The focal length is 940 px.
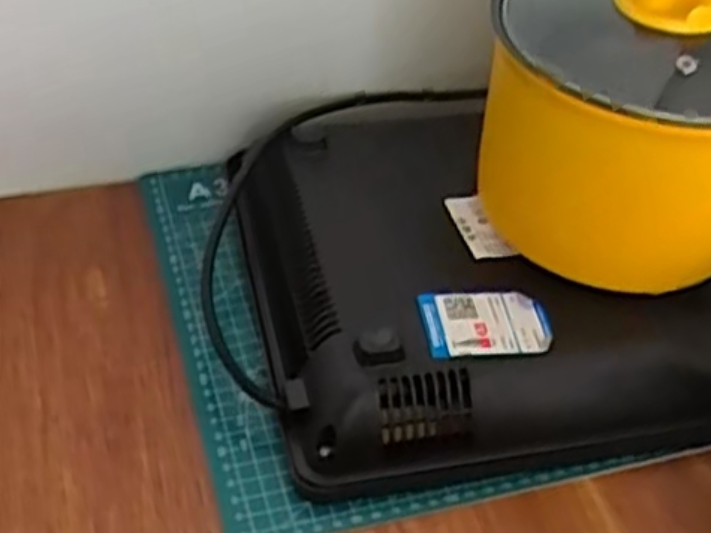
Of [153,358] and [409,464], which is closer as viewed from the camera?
[409,464]

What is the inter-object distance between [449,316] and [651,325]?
0.362 ft

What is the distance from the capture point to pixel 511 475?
0.482 m

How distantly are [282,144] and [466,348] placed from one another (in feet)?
0.597

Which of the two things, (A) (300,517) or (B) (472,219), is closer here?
(A) (300,517)

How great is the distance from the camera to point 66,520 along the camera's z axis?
44.8 centimetres

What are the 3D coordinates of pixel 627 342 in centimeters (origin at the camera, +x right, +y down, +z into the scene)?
(14.4, 4.0, 50.2)

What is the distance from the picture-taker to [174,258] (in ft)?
1.942

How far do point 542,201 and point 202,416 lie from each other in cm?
22.2

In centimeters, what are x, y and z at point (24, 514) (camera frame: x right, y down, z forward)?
(-16.1, 12.1, 44.9)

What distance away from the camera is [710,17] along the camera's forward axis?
45.7 centimetres

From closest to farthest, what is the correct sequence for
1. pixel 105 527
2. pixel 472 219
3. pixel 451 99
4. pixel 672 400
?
pixel 105 527
pixel 672 400
pixel 472 219
pixel 451 99

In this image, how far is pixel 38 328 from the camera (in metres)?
0.536

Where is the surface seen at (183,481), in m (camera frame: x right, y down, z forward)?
(-0.086, 0.107, 0.464)

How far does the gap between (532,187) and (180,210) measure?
0.232 meters

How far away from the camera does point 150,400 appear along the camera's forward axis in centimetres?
50.1

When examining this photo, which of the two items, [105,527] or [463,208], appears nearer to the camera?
[105,527]

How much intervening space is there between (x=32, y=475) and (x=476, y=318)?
24.1 centimetres

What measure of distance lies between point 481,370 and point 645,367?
0.092m

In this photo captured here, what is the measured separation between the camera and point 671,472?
0.505 metres

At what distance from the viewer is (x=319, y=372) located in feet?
1.572

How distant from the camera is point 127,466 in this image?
1.549 feet

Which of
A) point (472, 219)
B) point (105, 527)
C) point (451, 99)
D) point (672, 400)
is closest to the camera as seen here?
point (105, 527)
